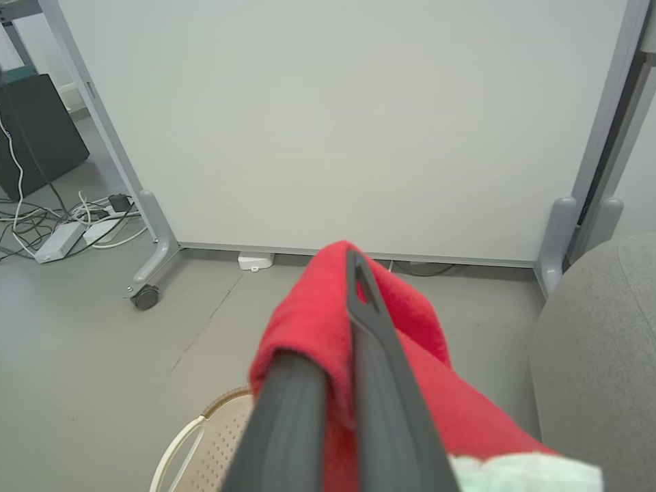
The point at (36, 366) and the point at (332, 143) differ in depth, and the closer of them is the point at (332, 143).
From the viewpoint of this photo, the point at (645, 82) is 46.1 cm away.
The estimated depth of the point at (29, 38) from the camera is 176.4 cm.
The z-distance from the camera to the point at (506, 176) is 60.8 cm.
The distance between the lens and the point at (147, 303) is 86.4 cm.
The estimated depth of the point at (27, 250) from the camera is 118.9 cm.
